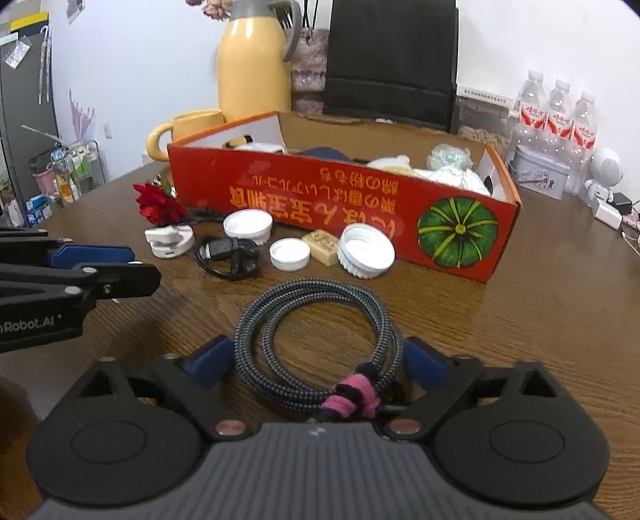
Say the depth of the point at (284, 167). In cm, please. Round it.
about 22 cm
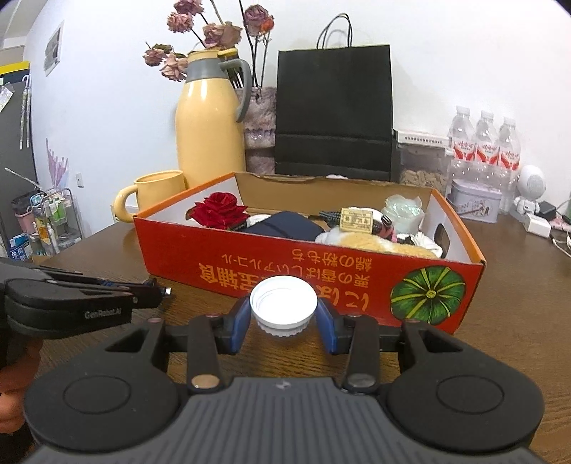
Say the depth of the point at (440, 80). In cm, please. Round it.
about 45 cm
